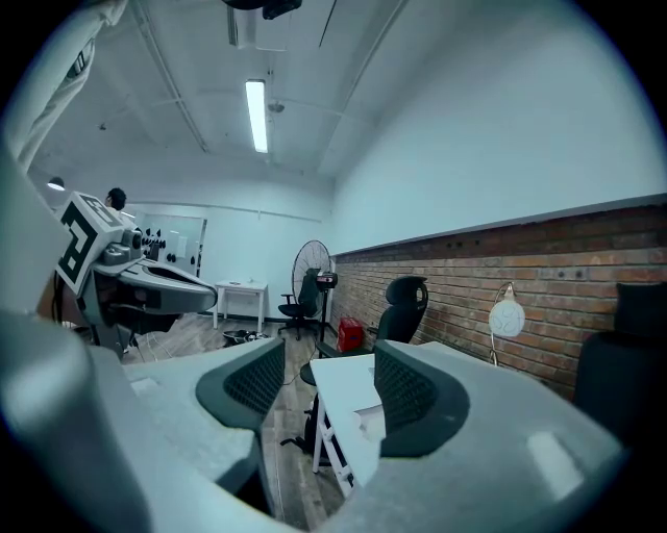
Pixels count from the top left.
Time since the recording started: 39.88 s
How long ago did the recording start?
The recording started 39.88 s ago.
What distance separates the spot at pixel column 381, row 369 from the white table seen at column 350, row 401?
about 0.49 meters
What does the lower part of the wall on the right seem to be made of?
It seems to be made of bricks.
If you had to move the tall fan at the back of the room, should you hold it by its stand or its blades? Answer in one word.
Stand
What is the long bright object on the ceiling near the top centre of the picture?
It is a ceiling light that is switched on.
